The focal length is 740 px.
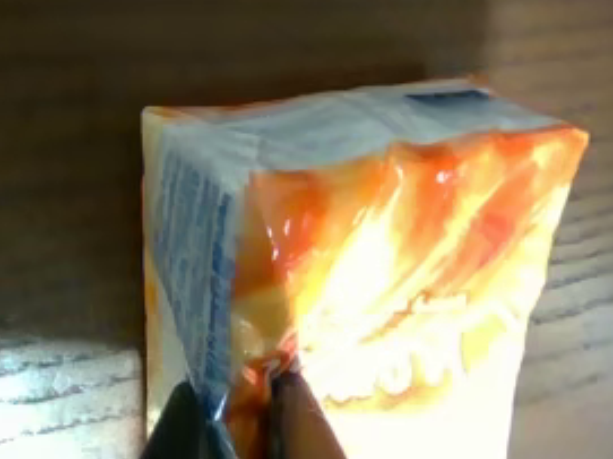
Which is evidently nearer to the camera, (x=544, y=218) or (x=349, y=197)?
(x=349, y=197)

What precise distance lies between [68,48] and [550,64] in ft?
0.26

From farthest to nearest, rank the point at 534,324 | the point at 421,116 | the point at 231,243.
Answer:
1. the point at 534,324
2. the point at 421,116
3. the point at 231,243

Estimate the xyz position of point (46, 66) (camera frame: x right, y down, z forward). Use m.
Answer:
(-0.031, -0.019, 0.082)

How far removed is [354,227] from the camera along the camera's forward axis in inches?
3.46

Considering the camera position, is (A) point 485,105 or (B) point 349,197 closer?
(B) point 349,197

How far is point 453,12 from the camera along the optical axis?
110 millimetres

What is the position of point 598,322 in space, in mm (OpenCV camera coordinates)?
(61, 19, 162)

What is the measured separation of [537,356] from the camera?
15.6 cm

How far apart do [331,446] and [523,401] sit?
0.09 metres

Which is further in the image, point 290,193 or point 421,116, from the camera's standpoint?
point 421,116

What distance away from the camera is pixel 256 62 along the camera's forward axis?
97 millimetres

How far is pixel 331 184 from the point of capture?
0.274 ft

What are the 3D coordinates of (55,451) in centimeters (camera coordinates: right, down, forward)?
(-3.6, 3.2, 10.4)

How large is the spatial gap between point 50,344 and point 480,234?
0.06 m

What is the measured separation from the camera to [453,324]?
0.352ft

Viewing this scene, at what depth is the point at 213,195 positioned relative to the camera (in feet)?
0.27

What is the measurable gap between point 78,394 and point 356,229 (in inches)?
1.85

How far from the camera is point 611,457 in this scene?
0.19m

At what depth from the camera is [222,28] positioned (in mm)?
92

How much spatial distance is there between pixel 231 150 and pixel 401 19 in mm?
37

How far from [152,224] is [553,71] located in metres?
0.07

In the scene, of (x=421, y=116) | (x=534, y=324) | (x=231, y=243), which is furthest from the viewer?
(x=534, y=324)
